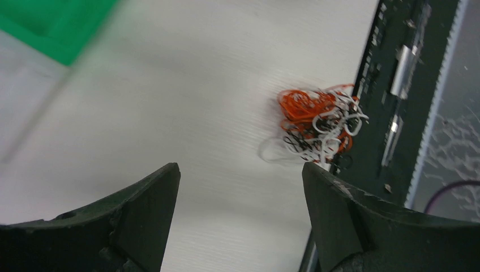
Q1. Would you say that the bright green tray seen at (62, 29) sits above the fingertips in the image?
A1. yes

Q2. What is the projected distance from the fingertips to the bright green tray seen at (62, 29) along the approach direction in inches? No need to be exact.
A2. 5

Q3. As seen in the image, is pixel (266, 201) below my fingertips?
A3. yes

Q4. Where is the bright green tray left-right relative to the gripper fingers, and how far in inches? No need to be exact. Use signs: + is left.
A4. 6

